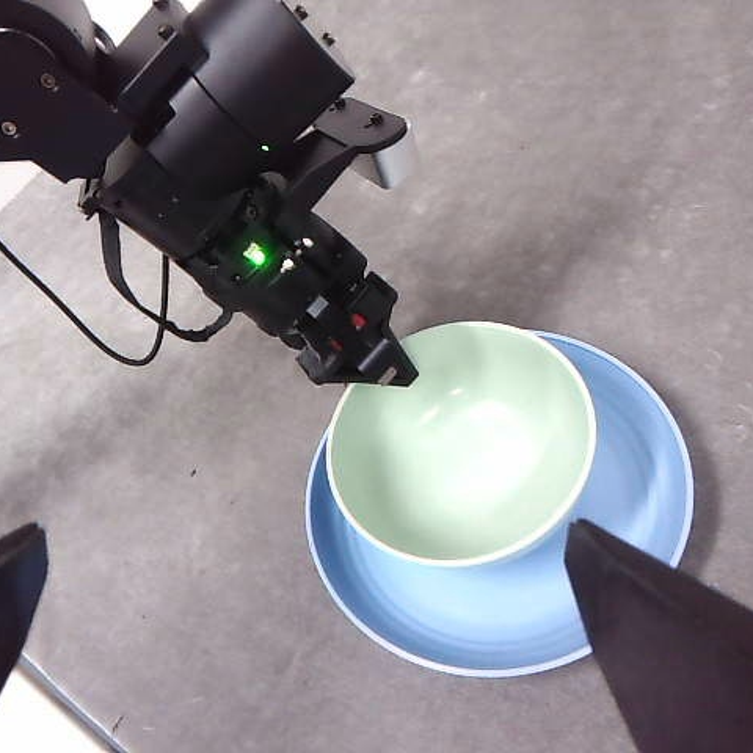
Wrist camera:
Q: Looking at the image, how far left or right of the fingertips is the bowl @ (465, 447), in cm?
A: right by 9.1
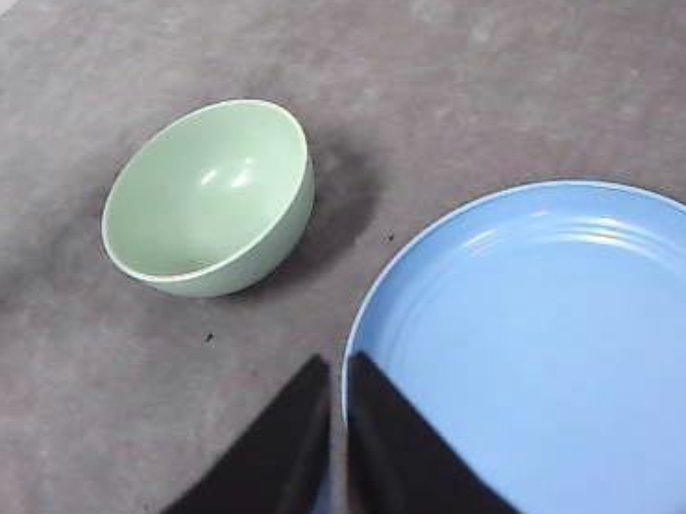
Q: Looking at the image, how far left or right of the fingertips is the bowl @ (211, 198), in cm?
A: left by 8.3
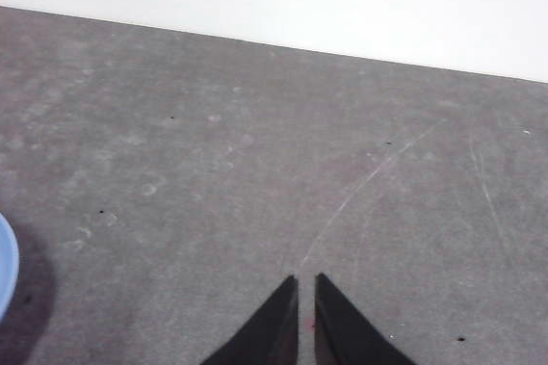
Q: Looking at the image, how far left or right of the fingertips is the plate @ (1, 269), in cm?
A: left by 16.4
